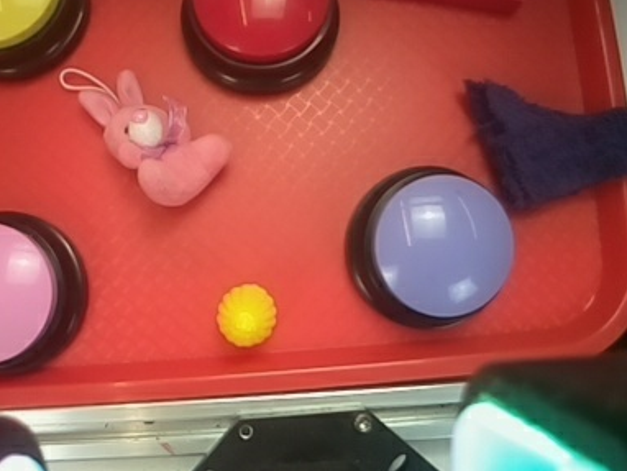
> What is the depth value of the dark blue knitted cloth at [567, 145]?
32.3 centimeters
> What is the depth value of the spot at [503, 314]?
32.6 centimeters
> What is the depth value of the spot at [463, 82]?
33.9 centimeters
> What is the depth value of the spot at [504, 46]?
34.4 centimeters
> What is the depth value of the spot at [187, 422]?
30.7 centimeters
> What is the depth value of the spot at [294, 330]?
31.2 centimeters
